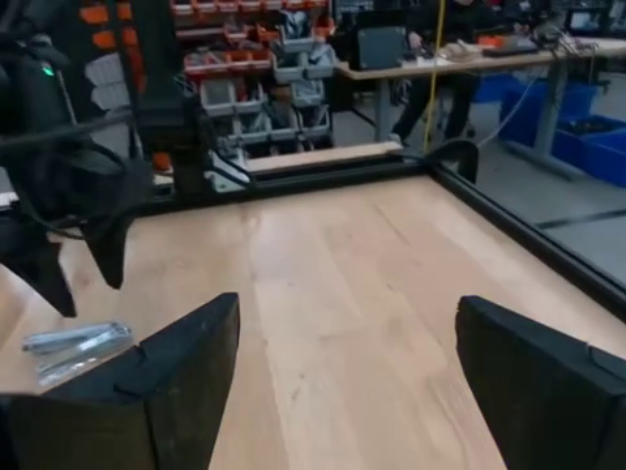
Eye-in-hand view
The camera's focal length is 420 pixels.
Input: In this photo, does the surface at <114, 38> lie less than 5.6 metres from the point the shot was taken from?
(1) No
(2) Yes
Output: (2) Yes
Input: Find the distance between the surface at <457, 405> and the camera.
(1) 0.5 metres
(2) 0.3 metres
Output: (2) 0.3 metres
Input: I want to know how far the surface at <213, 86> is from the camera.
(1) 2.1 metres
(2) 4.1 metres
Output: (1) 2.1 metres
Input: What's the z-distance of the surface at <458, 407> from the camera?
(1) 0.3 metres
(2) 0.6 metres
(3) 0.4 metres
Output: (1) 0.3 metres
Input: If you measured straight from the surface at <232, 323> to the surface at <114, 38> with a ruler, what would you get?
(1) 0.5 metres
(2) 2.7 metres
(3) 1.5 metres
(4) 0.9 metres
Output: (2) 2.7 metres
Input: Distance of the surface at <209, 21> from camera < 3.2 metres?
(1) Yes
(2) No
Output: (1) Yes
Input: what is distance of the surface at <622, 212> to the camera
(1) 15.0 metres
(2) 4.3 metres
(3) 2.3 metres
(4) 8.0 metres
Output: (3) 2.3 metres
